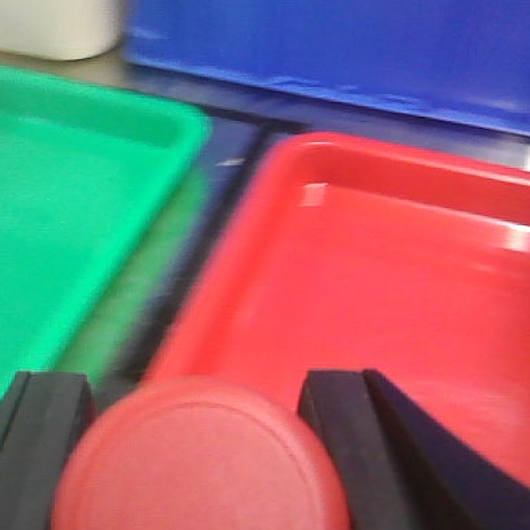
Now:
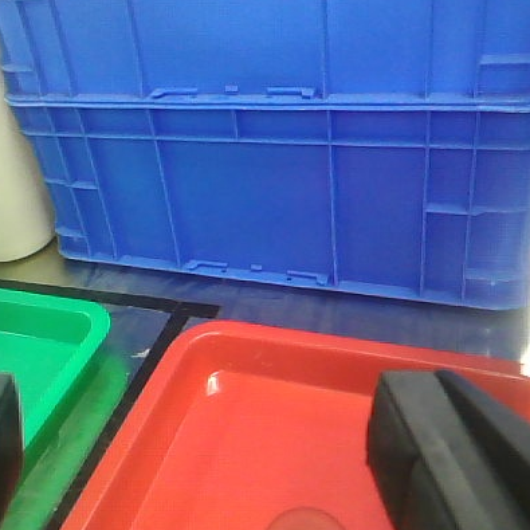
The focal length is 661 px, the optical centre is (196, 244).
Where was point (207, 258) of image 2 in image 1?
[297, 73]
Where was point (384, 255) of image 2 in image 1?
[494, 82]
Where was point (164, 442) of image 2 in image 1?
[273, 241]
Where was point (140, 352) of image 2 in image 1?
[224, 161]
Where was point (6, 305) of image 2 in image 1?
[86, 99]
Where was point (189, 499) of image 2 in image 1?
[305, 294]
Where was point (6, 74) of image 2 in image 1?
out of view
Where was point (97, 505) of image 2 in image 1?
[227, 287]
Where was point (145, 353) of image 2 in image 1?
[235, 162]
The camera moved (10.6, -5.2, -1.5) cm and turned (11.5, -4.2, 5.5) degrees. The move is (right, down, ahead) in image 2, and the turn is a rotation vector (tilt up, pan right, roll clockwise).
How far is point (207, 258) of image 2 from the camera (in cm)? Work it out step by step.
Match in image 1: (297, 73)
Lens distortion: small
Corrected for the turn = (297, 73) rotated by (-11.5, 4.2, -5.5) degrees = (333, 197)
Shift in x = 333 - 207 = 126 px
Pixels from centre = 333 - 196 = 137 px
Depth = (focal length × move right - pixels from centre × move ahead) / shift = (661 × 10.6 - 137 × (-1.5)) / 126 = (7006.6 - (-205.5)) / 126 = 7212.1 / 126 = 57.2 cm
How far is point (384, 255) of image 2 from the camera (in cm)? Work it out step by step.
Match in image 1: (494, 82)
Lens distortion: small
Corrected for the turn = (494, 82) rotated by (-11.5, 4.2, -5.5) degrees = (532, 185)
Shift in x = 532 - 384 = 148 px
Pixels from centre = 532 - 196 = 336 px
Depth = (focal length × move right - pixels from centre × move ahead) / shift = (661 × 10.6 - 336 × (-1.5)) / 148 = (7006.6 - (-504)) / 148 = 7510.6 / 148 = 50.7 cm
